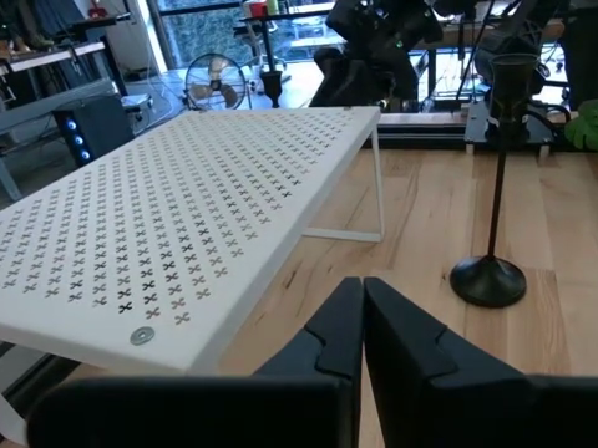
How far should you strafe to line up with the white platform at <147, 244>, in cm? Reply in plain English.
The lateral move that lines the hand up with the white platform at <147, 244> is 11.4 cm to the left.
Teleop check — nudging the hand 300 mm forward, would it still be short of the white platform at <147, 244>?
Nope
